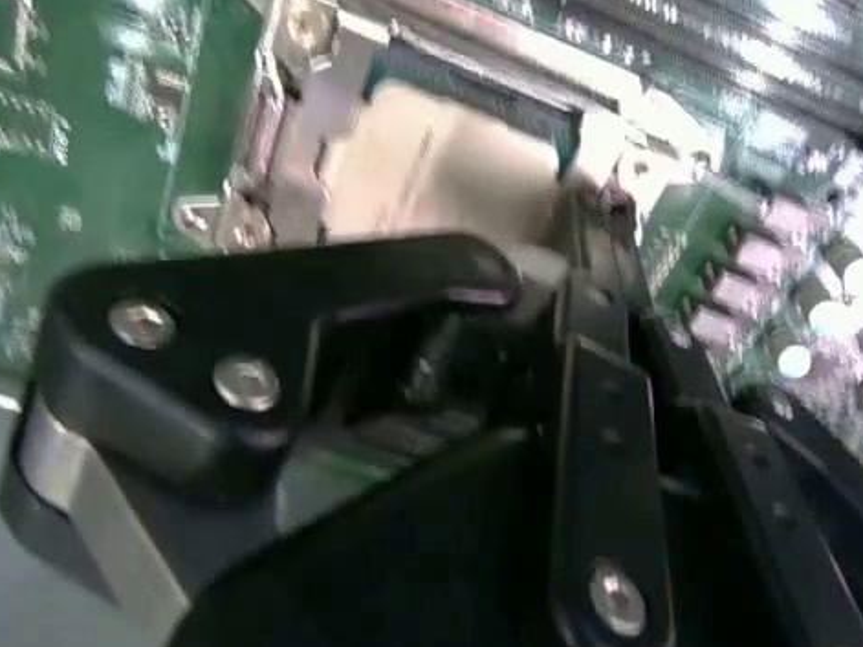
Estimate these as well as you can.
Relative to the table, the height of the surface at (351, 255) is five centimetres.
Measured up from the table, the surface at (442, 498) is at eight centimetres.
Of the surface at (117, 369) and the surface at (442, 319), the surface at (117, 369) is higher.
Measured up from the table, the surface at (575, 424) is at seven centimetres.
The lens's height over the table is fourteen centimetres.
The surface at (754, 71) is zero centimetres above the table.
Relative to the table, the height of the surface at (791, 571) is nine centimetres.
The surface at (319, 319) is six centimetres above the table.
